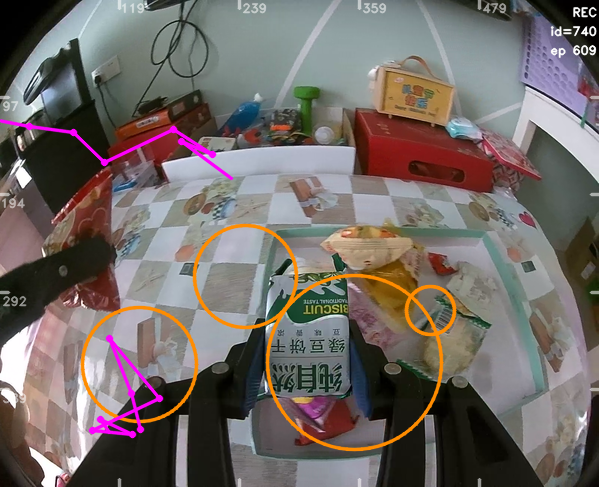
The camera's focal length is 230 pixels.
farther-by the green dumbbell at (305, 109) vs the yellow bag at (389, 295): 33.7cm
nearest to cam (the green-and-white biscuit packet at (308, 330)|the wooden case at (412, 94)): The green-and-white biscuit packet
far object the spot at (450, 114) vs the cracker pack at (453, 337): The spot at (450, 114)
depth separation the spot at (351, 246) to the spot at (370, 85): 29.7cm
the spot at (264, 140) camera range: 50.5cm
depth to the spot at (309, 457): 13.4cm
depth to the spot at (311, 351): 10.0cm
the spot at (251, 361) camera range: 8.4cm
